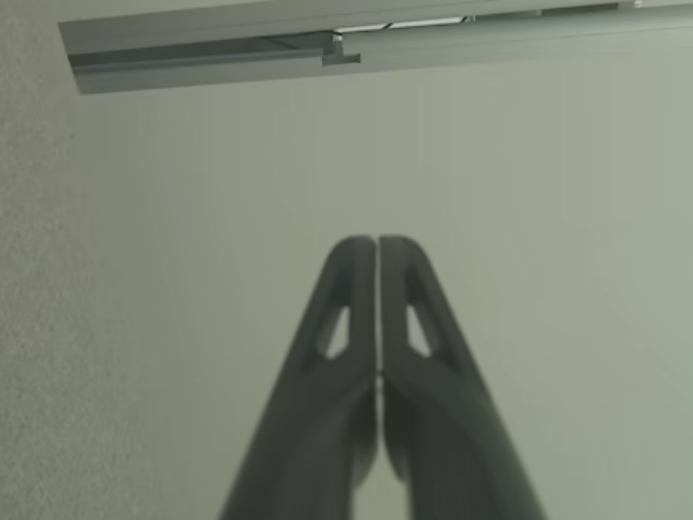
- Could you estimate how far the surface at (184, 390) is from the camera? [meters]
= 0.875
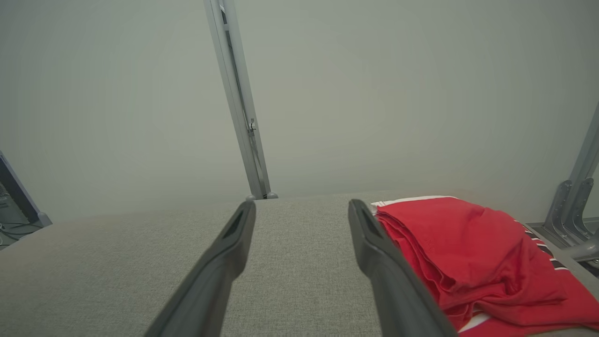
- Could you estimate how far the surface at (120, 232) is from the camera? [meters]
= 0.454
